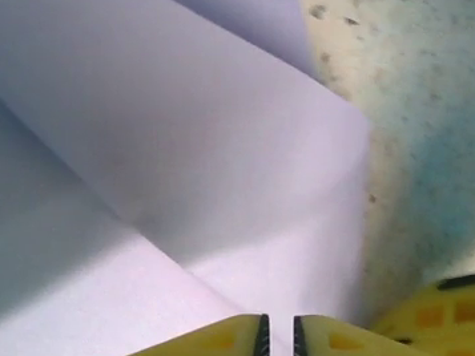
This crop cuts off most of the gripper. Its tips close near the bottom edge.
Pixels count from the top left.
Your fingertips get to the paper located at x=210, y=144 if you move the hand 16 mm to the left, 22 mm up and 35 mm forward.
